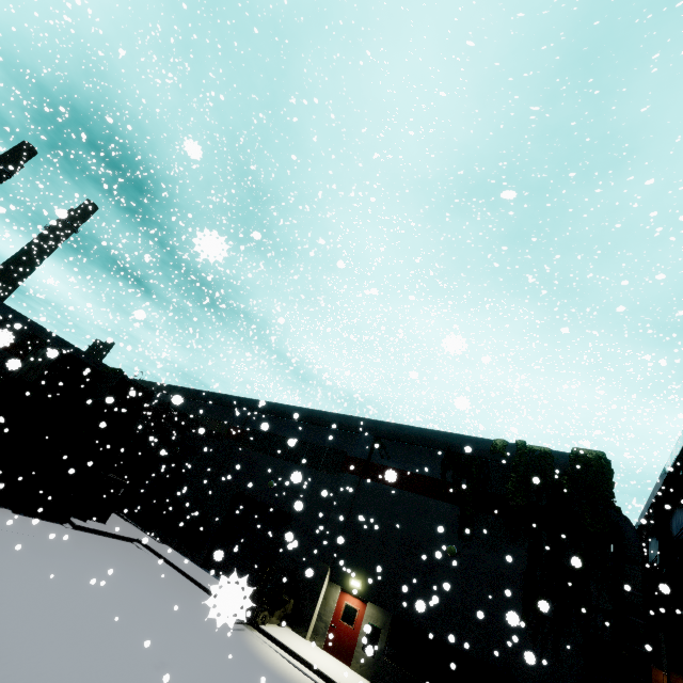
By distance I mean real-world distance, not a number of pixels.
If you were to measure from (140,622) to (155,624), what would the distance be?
54 cm

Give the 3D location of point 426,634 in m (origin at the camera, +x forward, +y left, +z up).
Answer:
(13.96, -3.47, -11.98)

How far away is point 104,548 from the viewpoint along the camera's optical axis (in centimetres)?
1712

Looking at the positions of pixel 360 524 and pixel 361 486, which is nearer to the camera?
pixel 360 524

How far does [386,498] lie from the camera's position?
17.8m

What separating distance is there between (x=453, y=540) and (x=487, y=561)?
153 cm

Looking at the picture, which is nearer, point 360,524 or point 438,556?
point 438,556

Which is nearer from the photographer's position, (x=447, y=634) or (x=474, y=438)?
(x=447, y=634)

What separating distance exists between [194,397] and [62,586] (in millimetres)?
20364

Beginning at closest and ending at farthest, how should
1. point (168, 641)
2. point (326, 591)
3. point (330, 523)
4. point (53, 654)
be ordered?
1. point (53, 654)
2. point (168, 641)
3. point (326, 591)
4. point (330, 523)

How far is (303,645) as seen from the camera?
1473 cm

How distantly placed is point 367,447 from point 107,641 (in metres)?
13.1

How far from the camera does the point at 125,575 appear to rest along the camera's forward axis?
14641 millimetres

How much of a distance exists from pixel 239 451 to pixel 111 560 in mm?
9730

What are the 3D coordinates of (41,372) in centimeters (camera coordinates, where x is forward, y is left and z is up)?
(2117, 1862, -195)

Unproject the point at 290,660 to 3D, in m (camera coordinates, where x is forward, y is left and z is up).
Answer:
(13.11, 1.95, -12.23)

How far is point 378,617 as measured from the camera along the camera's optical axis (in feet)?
49.0

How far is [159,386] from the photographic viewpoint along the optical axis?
34.9 meters

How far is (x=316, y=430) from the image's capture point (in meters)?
22.6

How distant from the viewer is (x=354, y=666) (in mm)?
14297

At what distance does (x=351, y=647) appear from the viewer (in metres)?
14.8

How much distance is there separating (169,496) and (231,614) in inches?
1157

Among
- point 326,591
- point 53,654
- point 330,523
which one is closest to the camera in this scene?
point 53,654
